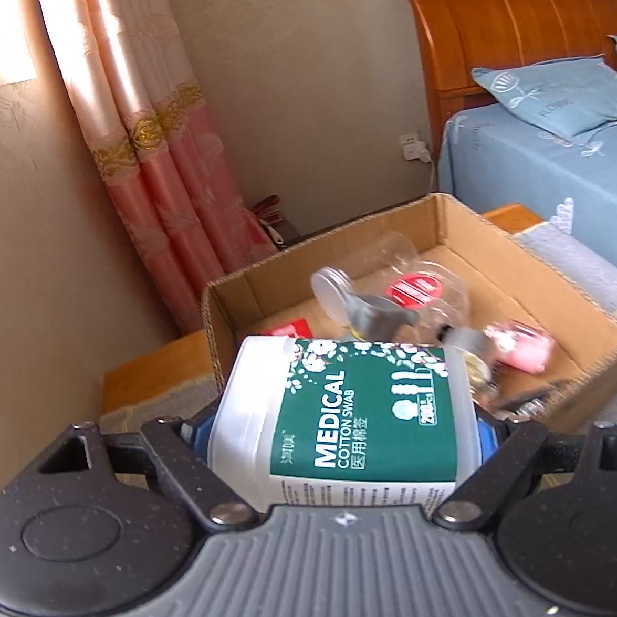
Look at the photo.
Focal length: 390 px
**Question:** For my lab report, what is the width of the green label @ x=365, y=411? Measure in centimeters. Reply in plain English.
**Answer:** About 5.3 cm.

**Question:** How far is the green label @ x=365, y=411 from where the picture was taken? Measure in centimeters. Reply in plain English.
**Answer:** It's 11.6 cm away.

**Question:** depth from camera for the cardboard box @ x=511, y=283
Measure in centimeters. Reply in plain English.
**Answer:** 32.0 cm.

